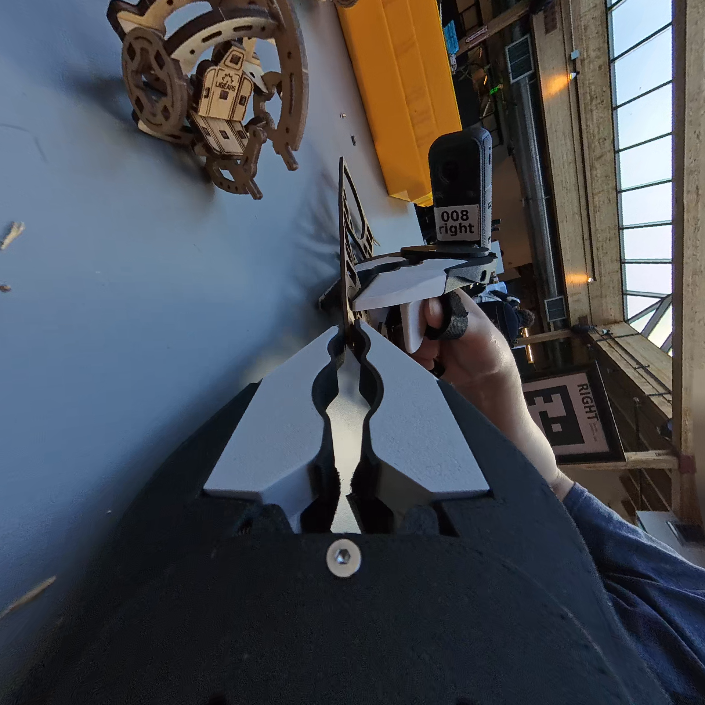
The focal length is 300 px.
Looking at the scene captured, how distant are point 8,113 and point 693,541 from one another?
22.874ft

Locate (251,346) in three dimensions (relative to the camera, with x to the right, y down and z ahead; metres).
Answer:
(-0.041, -0.003, 0.121)

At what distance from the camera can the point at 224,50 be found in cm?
9.0

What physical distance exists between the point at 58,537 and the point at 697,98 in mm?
4934

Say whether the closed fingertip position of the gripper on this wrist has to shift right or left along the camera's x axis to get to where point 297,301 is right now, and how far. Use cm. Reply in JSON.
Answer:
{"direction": "left", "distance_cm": 2.8}

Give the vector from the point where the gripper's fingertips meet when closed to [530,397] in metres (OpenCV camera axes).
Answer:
(0.462, 0.131, 0.616)

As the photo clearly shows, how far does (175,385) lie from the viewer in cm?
9.0

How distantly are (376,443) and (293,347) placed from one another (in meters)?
0.083

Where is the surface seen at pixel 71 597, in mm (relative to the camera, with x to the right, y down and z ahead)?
(-58, 51, 61)

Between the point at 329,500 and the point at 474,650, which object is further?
the point at 329,500

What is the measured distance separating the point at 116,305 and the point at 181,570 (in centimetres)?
6.7

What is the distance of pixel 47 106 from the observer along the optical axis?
0.074 m

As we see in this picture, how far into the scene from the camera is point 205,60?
0.294 ft

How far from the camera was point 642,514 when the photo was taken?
15.363 ft

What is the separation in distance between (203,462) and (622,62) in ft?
26.585

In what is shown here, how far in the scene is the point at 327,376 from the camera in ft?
0.334

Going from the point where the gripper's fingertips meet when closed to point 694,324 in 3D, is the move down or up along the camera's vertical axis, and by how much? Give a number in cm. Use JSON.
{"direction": "up", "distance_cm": 31.3}

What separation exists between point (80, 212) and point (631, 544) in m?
0.495

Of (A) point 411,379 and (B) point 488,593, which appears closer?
(B) point 488,593

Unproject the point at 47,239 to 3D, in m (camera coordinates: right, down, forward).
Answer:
(-0.071, -0.026, 0.069)

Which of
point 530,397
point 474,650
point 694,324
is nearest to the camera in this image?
point 474,650

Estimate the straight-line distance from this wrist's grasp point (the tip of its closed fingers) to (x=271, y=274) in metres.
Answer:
0.046

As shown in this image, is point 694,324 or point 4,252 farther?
point 694,324

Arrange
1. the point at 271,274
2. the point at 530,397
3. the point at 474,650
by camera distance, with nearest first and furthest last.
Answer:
the point at 474,650 < the point at 271,274 < the point at 530,397

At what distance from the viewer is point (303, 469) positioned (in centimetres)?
6.9

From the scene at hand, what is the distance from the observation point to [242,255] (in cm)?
12.6

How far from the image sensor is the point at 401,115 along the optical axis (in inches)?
13.96
